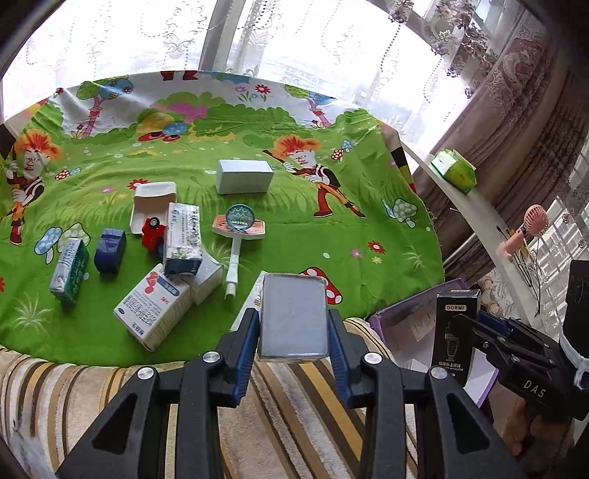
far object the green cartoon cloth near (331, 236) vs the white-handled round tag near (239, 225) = The green cartoon cloth
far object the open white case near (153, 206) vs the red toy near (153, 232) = The open white case
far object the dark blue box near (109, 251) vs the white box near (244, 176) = The white box
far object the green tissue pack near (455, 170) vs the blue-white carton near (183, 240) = The green tissue pack
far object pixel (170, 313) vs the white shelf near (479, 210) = The white shelf near (479, 210)
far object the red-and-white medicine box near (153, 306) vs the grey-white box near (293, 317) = The red-and-white medicine box
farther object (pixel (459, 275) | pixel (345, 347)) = Pixel (459, 275)
